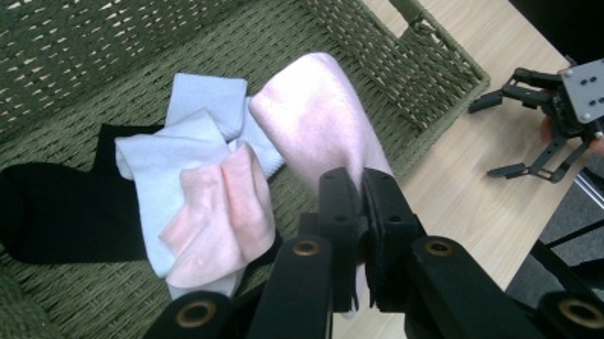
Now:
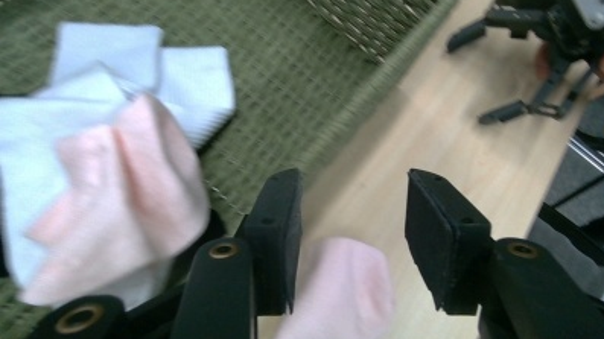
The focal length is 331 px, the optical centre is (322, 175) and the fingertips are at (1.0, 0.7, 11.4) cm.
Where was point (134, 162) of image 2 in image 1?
[231, 192]
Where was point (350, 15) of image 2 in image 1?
[392, 81]
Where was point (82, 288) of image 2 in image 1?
[203, 281]
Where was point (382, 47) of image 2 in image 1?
[415, 109]
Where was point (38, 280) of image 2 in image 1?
[180, 272]
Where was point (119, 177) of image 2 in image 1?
[224, 203]
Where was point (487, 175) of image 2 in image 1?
[489, 220]
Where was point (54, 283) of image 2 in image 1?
[189, 275]
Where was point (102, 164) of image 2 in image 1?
[213, 193]
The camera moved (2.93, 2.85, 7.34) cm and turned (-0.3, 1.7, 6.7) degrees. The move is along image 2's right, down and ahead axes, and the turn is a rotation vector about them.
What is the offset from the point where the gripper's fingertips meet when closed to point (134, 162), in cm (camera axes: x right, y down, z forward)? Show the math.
In image 1: (231, 192)
Lens distortion: small
Without the rotation = (231, 192) rotated by (0.3, -1.7, -6.7) degrees = (223, 202)
Shift in x = 223 − 134 = 89 px
Pixels from centre = 223 − 322 = -99 px
Depth = (focal length × move right − pixels from centre × move ahead) ÷ shift = (331 × 2.93 − (-99) × 7.34) ÷ 89 = (969.83 − (-726.66)) ÷ 89 = 1696.49 ÷ 89 = 19.1 cm
Right of the camera ≈ -11.0 cm
Down from the camera ≈ -0.8 cm
From the fingertips = (right, down, depth) − fingertips = (-11.0, -0.8, 19.1) − (1.0, 0.7, 11.4) = (-12.0, -1.5, 7.7) cm
Between the fingers? no
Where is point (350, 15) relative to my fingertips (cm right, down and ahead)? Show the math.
In image 1: (392, 81)
Lens distortion: small
Without the rotation = (392, 81) rotated by (0.3, -1.7, -6.7) degrees = (370, 73)
Shift in y = 73 − 15 = 58 px
Pixels from centre = 73 − 175 = -102 px
Depth = (focal length × move down − pixels from centre × move ahead) ÷ shift = (331 × 2.85 − (-102) × 7.34) ÷ 58 = (943.35 − (-748.68)) ÷ 58 = 1692.03 ÷ 58 = 29.2 cm
Right of the camera = (x − centre x) × depth ÷ focal length = (350 − 322) × 29.2 ÷ 331 = 2.5 cm
Down from the camera = (y − centre y) × depth ÷ focal length = (15 − 175) × 29.2 ÷ 331 = -14.1 cm
From the fingertips = (right, down, depth) − fingertips = (2.5, -14.1, 29.2) − (1.0, 0.7, 11.4) = (1.5, -14.8, 17.8) cm
Between the fingers? no
